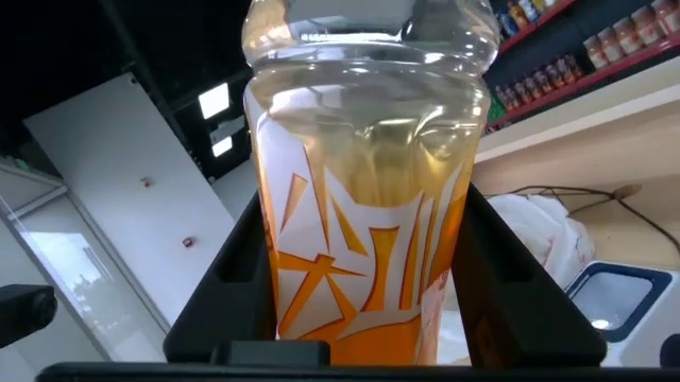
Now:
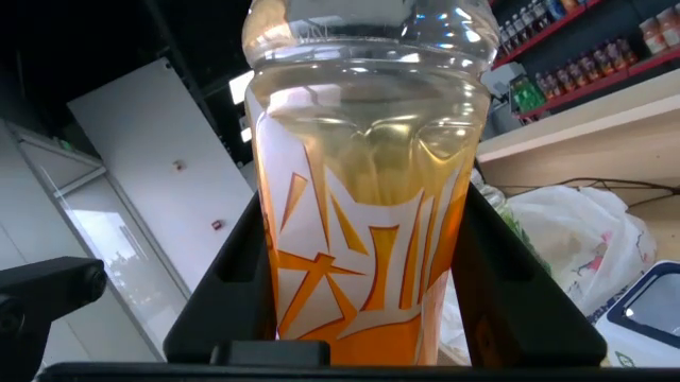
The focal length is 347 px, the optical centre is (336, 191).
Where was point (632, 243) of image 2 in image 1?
[572, 246]
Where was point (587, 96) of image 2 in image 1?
[542, 106]
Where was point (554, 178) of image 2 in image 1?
[508, 187]
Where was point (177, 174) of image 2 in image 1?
[145, 191]
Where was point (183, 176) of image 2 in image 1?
[151, 193]
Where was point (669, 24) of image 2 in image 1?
[609, 42]
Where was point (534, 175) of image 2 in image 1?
[491, 184]
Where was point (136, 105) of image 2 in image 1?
[100, 122]
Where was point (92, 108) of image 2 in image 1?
[53, 126]
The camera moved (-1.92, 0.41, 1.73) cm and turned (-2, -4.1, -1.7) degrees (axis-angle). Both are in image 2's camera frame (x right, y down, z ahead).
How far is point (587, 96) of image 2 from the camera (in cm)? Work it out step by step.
Match in image 1: (542, 106)
Lens distortion: small
Without the rotation = (542, 106) rotated by (2, 4.1, 1.7) degrees = (582, 96)
Shift in x = 582 − 587 = -5 px, too small to triangulate
Estimated depth ≈ 197.5 cm
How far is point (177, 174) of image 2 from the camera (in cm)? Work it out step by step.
Match in image 1: (145, 191)
Lens distortion: small
Without the rotation = (145, 191) rotated by (2, 4.1, 1.7) degrees = (176, 174)
Shift in x = 176 − 177 = -1 px, too small to triangulate
Estimated depth ≈ 299.9 cm
